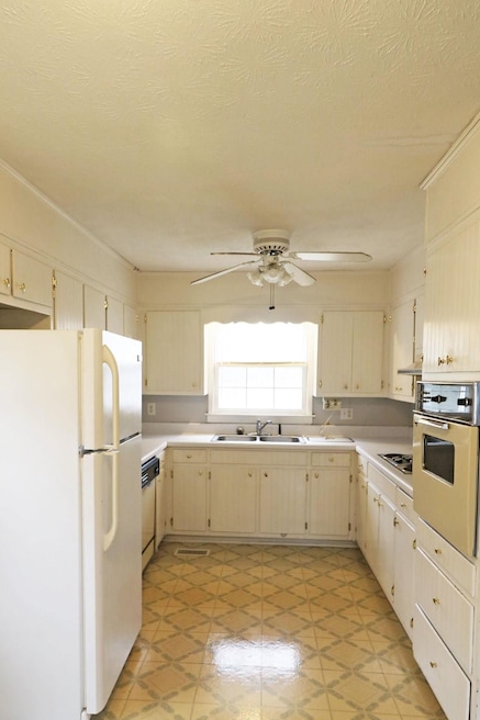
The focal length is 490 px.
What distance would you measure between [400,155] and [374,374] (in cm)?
250

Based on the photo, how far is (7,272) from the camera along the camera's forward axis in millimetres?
2304

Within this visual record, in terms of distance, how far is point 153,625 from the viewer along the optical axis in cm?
282

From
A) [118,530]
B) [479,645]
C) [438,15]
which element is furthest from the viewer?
[118,530]

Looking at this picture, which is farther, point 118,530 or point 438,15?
point 118,530

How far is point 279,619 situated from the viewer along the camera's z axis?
2.92 meters

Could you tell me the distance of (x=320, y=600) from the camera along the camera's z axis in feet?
10.4

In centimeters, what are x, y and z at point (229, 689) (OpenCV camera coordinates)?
(-5, 160, 223)

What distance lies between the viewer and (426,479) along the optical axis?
2239 mm

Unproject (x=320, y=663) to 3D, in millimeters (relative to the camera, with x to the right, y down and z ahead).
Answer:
(422, 1607, 2466)

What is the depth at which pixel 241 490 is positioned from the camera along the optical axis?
4209 millimetres

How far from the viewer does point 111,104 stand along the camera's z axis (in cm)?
183

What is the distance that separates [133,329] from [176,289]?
0.56 m

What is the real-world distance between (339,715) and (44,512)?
159 cm

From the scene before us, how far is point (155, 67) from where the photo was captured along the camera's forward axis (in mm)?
1617

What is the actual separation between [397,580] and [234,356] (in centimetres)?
264

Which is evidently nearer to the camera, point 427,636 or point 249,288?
point 427,636

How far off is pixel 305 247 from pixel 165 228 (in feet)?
3.81

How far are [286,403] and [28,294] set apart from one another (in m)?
2.90

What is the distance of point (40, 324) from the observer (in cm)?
281

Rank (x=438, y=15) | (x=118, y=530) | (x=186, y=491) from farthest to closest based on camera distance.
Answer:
(x=186, y=491) > (x=118, y=530) > (x=438, y=15)

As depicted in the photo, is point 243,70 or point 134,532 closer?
point 243,70

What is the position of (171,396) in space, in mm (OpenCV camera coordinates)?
(-682, 382, 4859)
